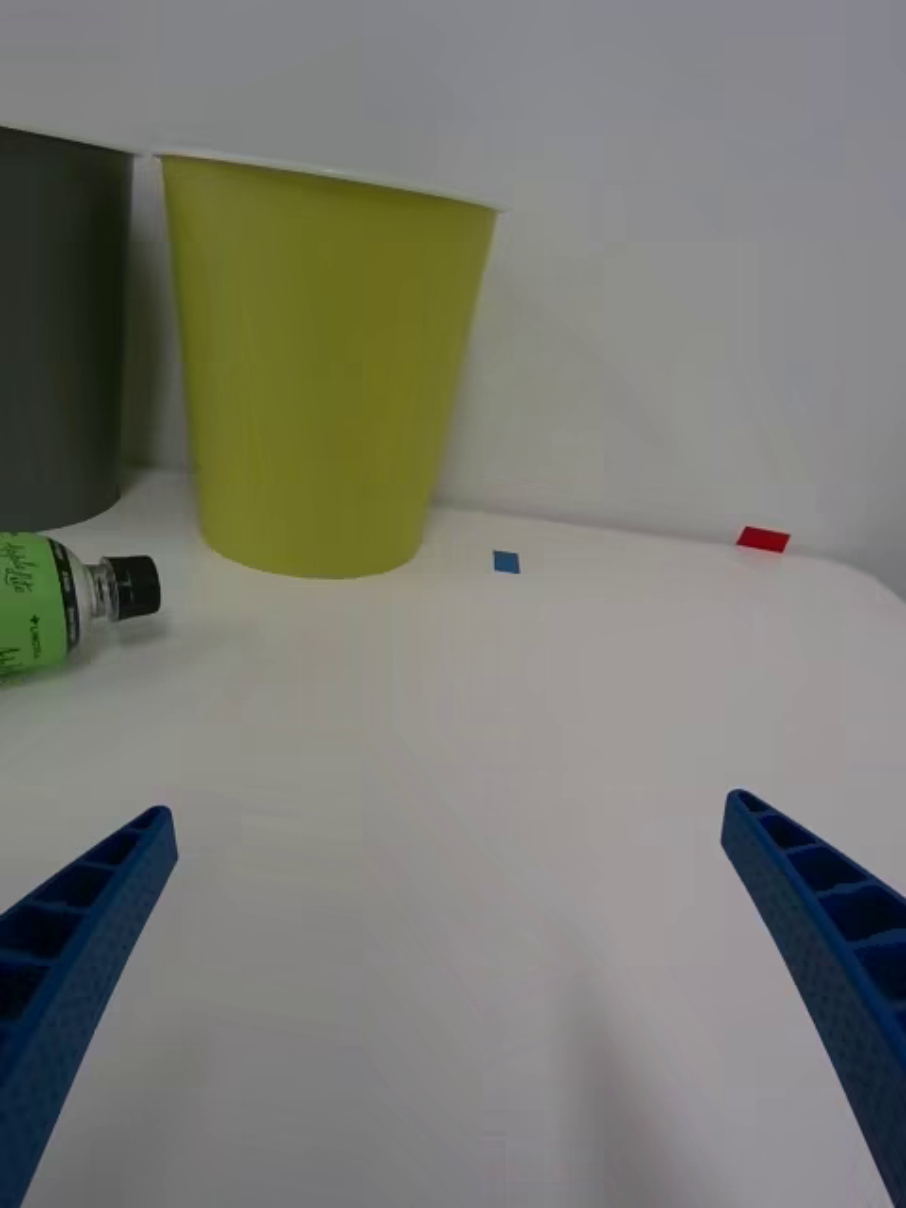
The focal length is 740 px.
Query: If the wrist turned the camera away from the bright green bottle at (57, 601), would it be turning left or right?
Result: Right
Query: Bucketing x into two bins where bin 0 is the right half, which does the gray bin at (57, 323) fall in, column 1 or column 0?
Result: Column 1
